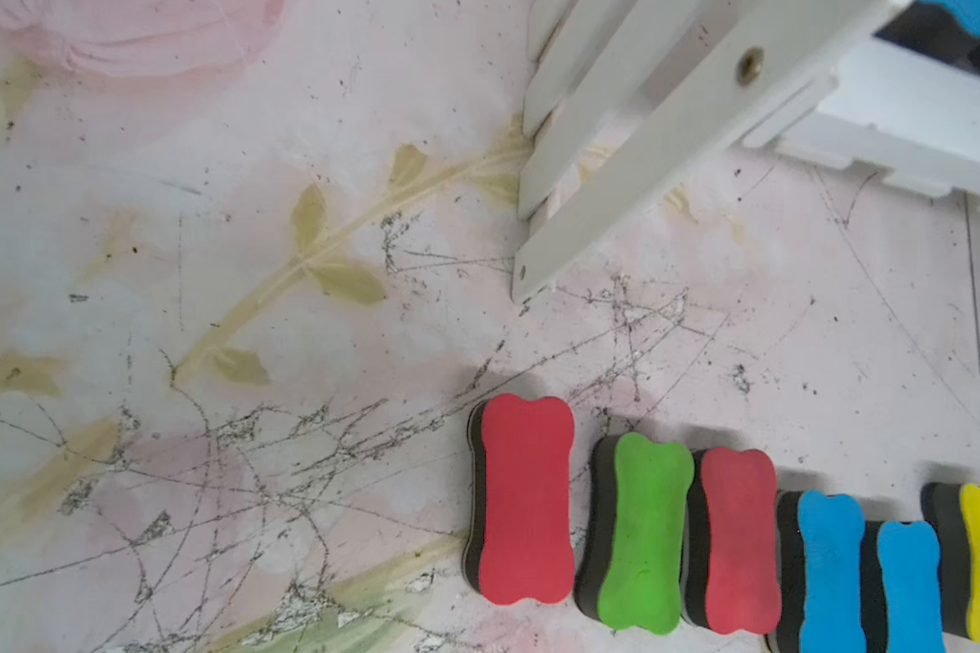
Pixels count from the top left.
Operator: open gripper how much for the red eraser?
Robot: 3.6 centimetres.
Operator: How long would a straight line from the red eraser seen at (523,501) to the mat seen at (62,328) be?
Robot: 16.6 centimetres.
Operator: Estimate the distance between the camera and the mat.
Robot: 18.8 centimetres.
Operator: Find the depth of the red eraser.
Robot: 20.9 centimetres.
